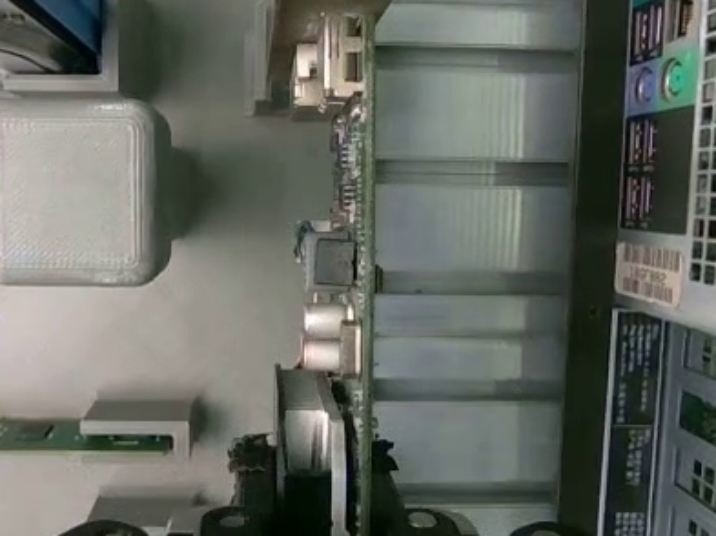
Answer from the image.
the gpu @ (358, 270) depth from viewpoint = 14 centimetres.
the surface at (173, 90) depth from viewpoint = 24 centimetres.
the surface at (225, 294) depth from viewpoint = 25 centimetres.
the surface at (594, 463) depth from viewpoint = 26 centimetres.
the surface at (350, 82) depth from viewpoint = 13 centimetres.
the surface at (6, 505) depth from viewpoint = 24 centimetres.
